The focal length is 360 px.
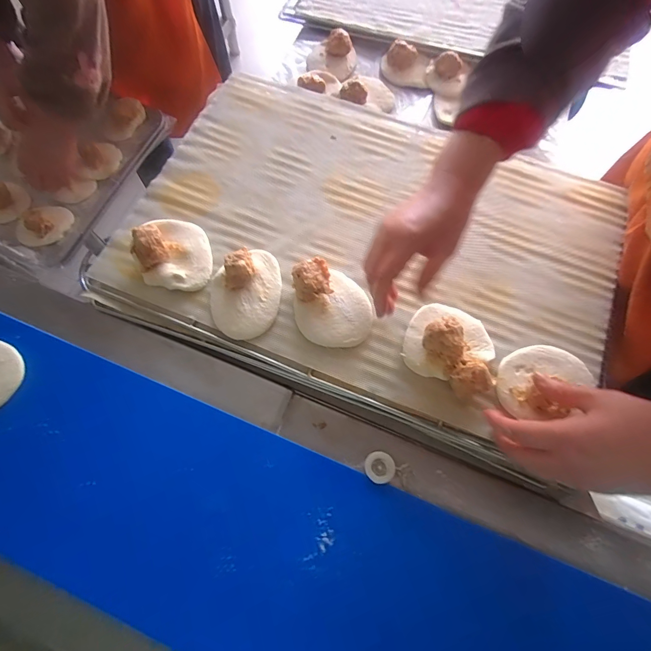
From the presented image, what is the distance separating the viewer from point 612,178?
0.527m

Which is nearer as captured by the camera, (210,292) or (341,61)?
(210,292)

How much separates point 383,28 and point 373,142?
0.982 feet

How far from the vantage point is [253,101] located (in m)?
0.543

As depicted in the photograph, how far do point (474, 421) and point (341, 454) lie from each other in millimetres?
144

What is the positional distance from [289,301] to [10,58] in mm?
788

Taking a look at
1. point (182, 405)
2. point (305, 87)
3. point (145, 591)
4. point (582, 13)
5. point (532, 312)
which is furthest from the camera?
point (305, 87)

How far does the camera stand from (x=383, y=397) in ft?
1.290

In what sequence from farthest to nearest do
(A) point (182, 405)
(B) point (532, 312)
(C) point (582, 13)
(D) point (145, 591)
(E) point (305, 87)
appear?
(E) point (305, 87)
(A) point (182, 405)
(B) point (532, 312)
(D) point (145, 591)
(C) point (582, 13)

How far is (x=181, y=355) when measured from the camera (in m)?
0.420

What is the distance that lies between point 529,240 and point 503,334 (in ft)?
0.456

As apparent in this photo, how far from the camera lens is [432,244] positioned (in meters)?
0.344

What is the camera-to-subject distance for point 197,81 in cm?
79.8

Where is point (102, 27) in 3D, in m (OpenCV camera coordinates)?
(-0.311, -0.416, 0.507)

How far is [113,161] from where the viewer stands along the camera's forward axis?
726 mm

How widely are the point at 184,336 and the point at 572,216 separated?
0.514 metres

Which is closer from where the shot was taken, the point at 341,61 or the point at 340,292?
the point at 340,292

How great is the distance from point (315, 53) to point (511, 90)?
0.459 m

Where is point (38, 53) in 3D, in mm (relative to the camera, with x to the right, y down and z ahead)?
(-386, -366, 489)

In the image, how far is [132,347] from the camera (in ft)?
1.382

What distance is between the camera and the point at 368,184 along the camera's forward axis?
491mm

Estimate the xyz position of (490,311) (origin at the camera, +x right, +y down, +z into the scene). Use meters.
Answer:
(0.193, -0.017, 0.426)
